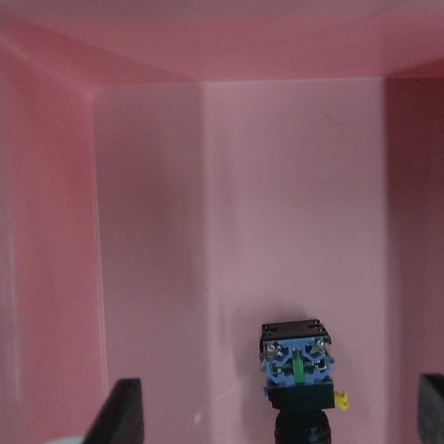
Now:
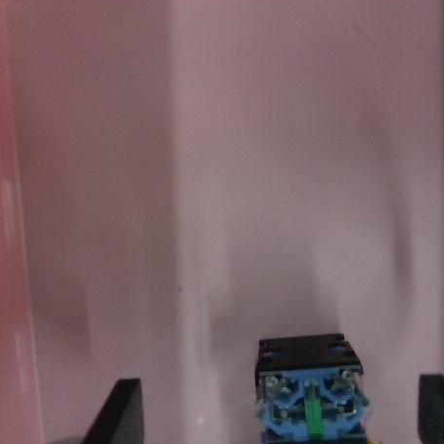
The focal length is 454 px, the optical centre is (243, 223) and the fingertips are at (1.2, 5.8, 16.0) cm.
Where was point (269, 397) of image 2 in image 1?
[269, 358]
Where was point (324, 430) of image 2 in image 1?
[305, 380]
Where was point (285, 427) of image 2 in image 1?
[280, 378]
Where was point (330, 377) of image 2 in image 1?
[309, 344]
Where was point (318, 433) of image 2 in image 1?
[301, 382]
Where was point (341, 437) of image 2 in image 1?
[317, 384]
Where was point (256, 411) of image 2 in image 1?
[261, 367]
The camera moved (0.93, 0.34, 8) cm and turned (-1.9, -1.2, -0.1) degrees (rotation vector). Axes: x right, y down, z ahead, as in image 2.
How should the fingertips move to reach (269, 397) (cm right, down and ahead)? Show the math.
In image 1: (269, 358)
Lens distortion: small
With the camera's turn undone = (269, 358) rotated by (1.9, 1.2, 0.1) degrees = (278, 342)
Shift in y = 342 − 397 = -55 px
Pixels from centre = 342 − 223 = 119 px
Depth = (focal length × move down − pixels from centre × move ahead) / shift = (454 × 0.34 − 119 × 8) / (-55) = (154.36 − 952) / (-55) = -797.64 / (-55) = 14.5 cm
Right of the camera = (x − centre x) × depth / focal length = (269 − 243) × 14.5 / 454 = 0.8 cm
Down from the camera = (y − centre y) × depth / focal length = (397 − 223) × 14.5 / 454 = 5.6 cm
From the fingertips = (right, down, depth) − fingertips = (0.8, 5.6, 14.5) − (1.2, 5.8, 16.0) = (-0.4, -0.2, -1.5) cm
Would closing now pinch that exact spot? yes
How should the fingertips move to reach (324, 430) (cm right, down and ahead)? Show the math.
In image 1: (305, 380)
Lens distortion: small
With the camera's turn undone = (305, 380) rotated by (1.9, 1.2, 0.1) degrees = (314, 364)
Shift in y = 364 − 430 = -66 px
Pixels from centre = 364 − 223 = 141 px
Depth = (focal length × move down − pixels from centre × move ahead) / shift = (454 × 0.34 − 141 × 8) / (-66) = (154.36 − 1128) / (-66) = -973.64 / (-66) = 14.8 cm
Right of the camera = (x − centre x) × depth / focal length = (324 − 243) × 14.8 / 454 = 2.6 cm
Down from the camera = (y − centre y) × depth / focal length = (430 − 223) × 14.8 / 454 = 6.7 cm
From the fingertips = (right, down, depth) − fingertips = (2.6, 6.7, 14.8) − (1.2, 5.8, 16.0) = (1.4, 0.9, -1.2) cm
Would closing now pinch that exact spot? yes
